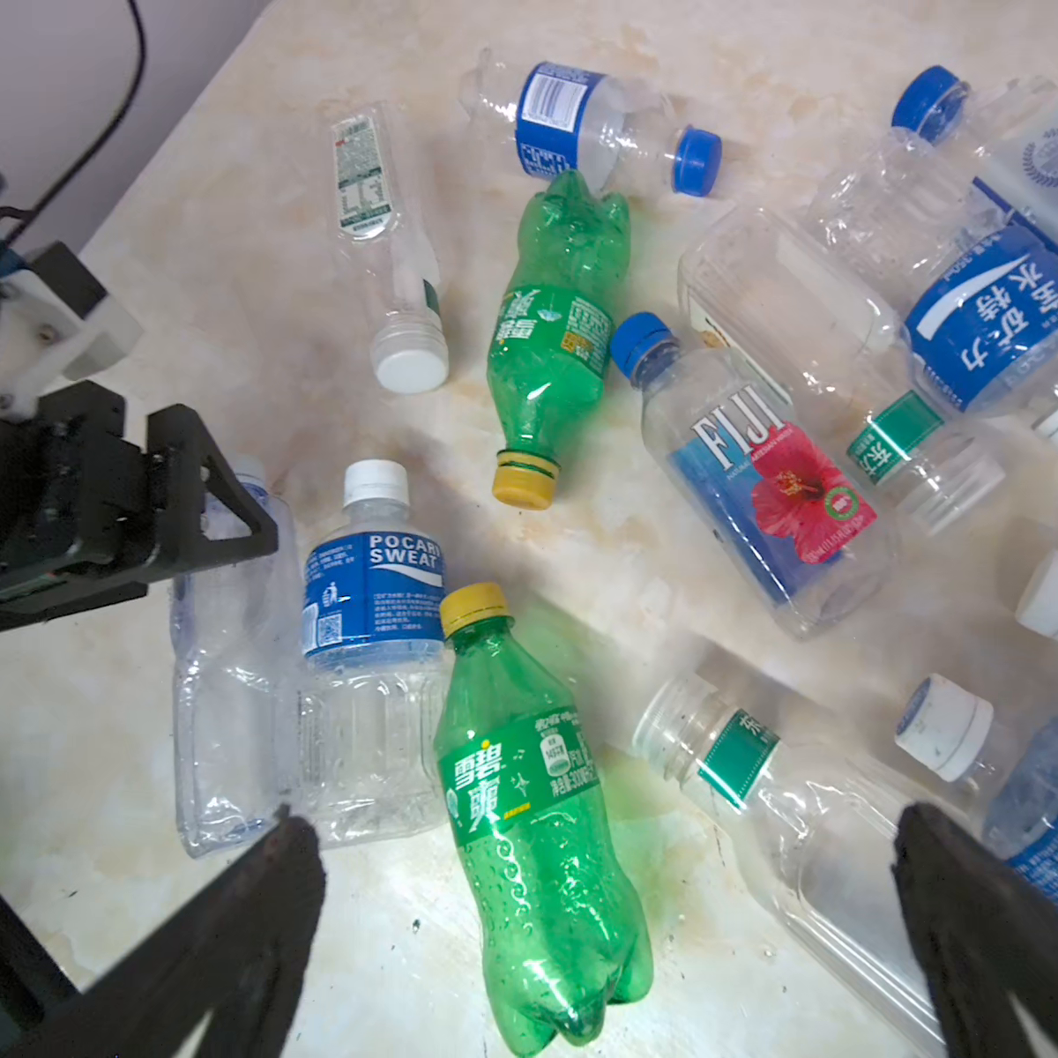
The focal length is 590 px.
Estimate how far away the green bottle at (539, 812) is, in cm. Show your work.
Actual size ≈ 5.9 cm
Edge pixels: (452, 832), (604, 798)
Apparent size = √((604 - 452)² + (832 - 798)²) = 156 px
Distance from the camera = focal length · actual size / apparent size = 590 · 5.9 / 156 = 22.3 cm
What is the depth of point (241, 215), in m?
0.44
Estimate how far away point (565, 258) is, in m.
0.30
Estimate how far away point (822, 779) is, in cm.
21.1
